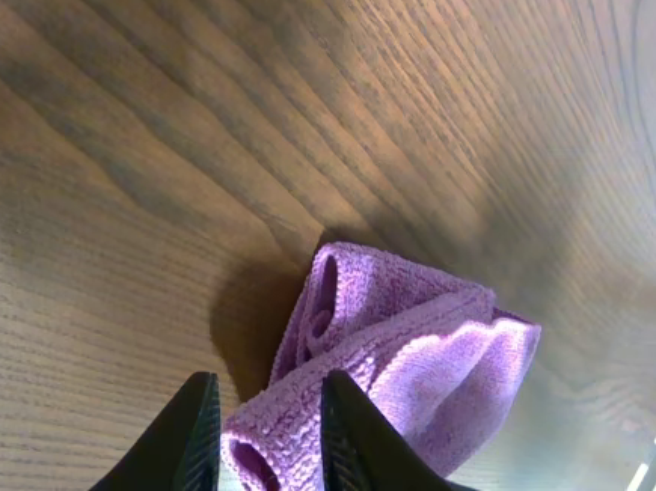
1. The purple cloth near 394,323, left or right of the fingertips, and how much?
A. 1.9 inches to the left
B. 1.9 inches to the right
B. 1.9 inches to the right
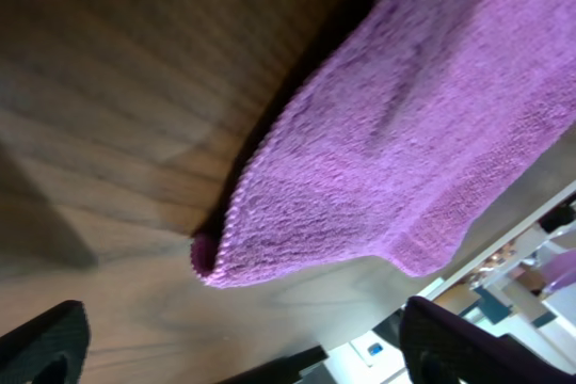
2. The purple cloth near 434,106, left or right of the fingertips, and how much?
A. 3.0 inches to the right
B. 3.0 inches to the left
A. 3.0 inches to the right
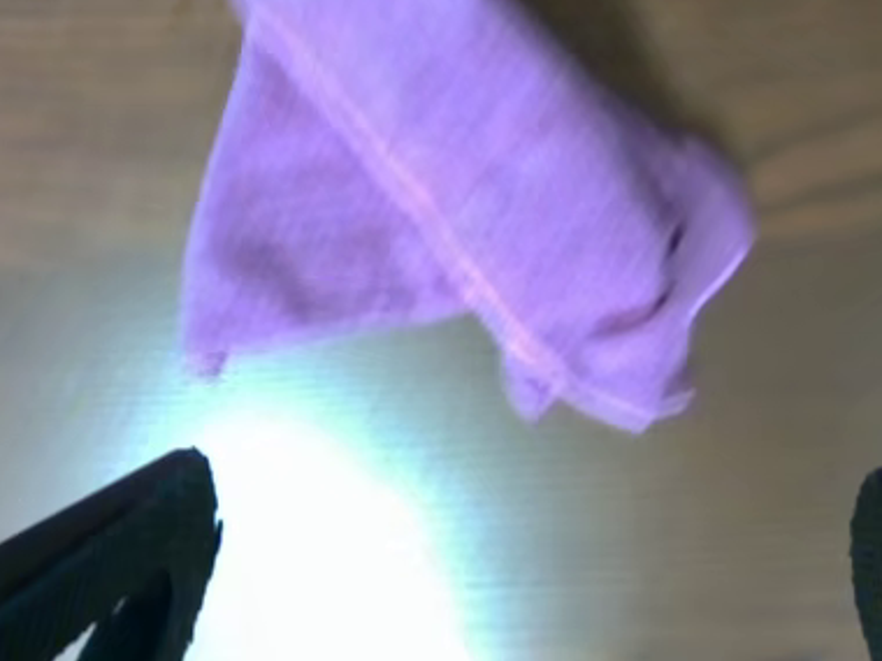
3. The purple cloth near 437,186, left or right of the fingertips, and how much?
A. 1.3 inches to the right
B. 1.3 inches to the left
B. 1.3 inches to the left
